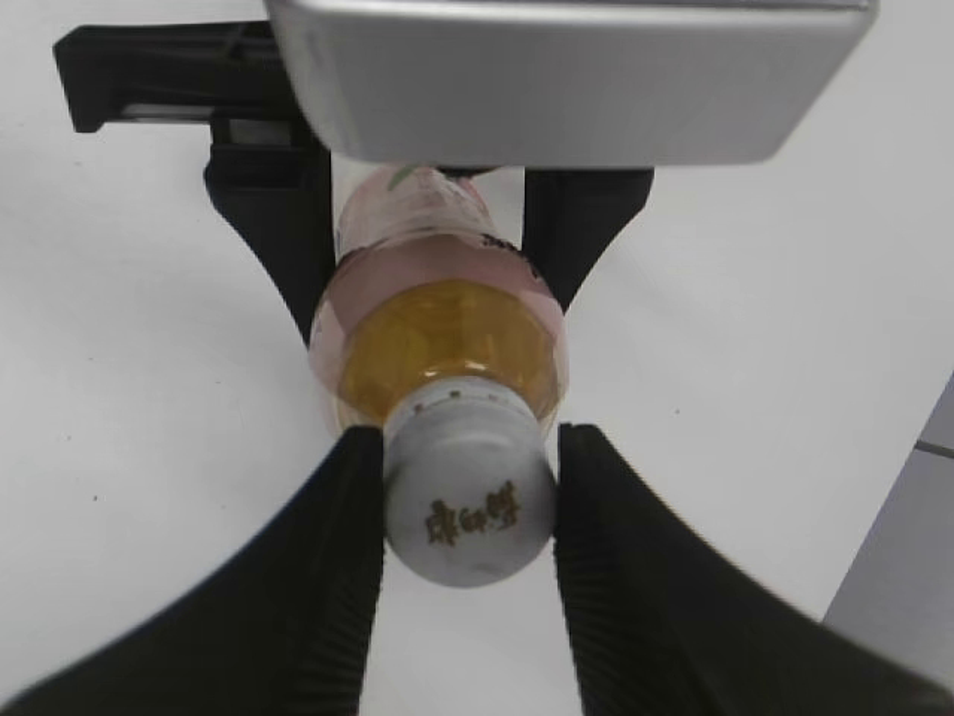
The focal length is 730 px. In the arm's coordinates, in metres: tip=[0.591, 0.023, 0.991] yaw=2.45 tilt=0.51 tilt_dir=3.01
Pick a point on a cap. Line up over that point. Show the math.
Cap: at (470, 500)
Going straight down, the gripper lands at: (473, 484)
Gap right in the picture ≈ -0.004 m
Gap up in the picture ≈ 0.002 m
Picture right, in the arm's axes = (cos(yaw), sin(yaw)) = (cos(2.45), sin(2.45)) = (-0.770, 0.638)
Picture up, in the arm's axes = (-sin(yaw), cos(yaw)) = (-0.638, -0.770)
Move = gap right × picture right + gap up × picture up = -0.004 × (-0.770, 0.638) + 0.002 × (-0.638, -0.770) = (0.002, -0.004) m
New position = tip + move = (0.591, 0.023) + (0.002, -0.004) = (0.593, 0.019) m
Length of the move = √(0.002² + (-0.004)²) = 0.004 m
Lined up before the move (within 0.02 m)? 0.004 < 0.02, so yes
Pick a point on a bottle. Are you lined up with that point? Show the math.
Bottle: at (440, 336)
Going straight down, the gripper lands at: (473, 484)
Gap right in the picture ≈ 0.002 m
Gap up in the picture ≈ 0.023 m
Picture right, in the arm's axes = (cos(yaw), sin(yaw)) = (cos(2.45), sin(2.45)) = (-0.770, 0.638)
Picture up, in the arm's axes = (-sin(yaw), cos(yaw)) = (-0.638, -0.770)
Move = gap right × picture right + gap up × picture up = 0.002 × (-0.770, 0.638) + 0.023 × (-0.638, -0.770) = (-0.016, -0.016) m
New position = tip + move = (0.591, 0.023) + (-0.016, -0.016) = (0.575, 0.007) m
Length of the move = √((-0.016)² + (-0.016)²) = 0.023 m
Lined up (within 0.02 m)? 0.023 ≥ 0.02, so no
